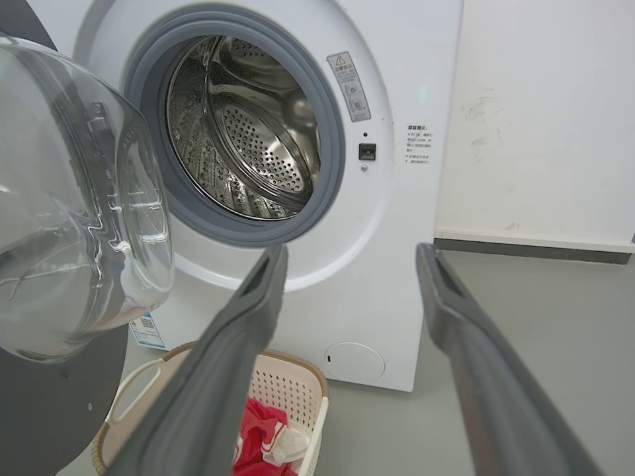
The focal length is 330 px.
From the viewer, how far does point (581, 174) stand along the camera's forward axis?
2.872ft

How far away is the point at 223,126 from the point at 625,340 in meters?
1.133

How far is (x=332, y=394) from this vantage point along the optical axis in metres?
0.665

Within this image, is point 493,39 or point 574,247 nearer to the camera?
point 493,39

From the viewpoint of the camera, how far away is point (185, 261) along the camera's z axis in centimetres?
61.0

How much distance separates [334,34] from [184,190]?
0.368m

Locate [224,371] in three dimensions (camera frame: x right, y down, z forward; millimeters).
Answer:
(-20, 29, 74)

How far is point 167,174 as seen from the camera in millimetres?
571

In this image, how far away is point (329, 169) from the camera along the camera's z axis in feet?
1.490

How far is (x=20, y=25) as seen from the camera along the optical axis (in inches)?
12.50

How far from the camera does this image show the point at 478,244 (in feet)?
3.463

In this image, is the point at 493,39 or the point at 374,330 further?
the point at 493,39

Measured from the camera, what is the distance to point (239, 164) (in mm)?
910

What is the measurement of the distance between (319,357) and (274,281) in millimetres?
574

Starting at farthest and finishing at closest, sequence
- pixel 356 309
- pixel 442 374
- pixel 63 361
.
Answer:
1. pixel 442 374
2. pixel 356 309
3. pixel 63 361

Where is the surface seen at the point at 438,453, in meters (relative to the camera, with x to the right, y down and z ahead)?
(0.208, 0.373, 0.545)

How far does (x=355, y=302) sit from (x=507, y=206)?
719 millimetres

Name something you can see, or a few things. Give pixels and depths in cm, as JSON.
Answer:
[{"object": "white wall", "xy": [560, 119], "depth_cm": 82.4}, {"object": "machine", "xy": [388, 218], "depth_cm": 44.8}]
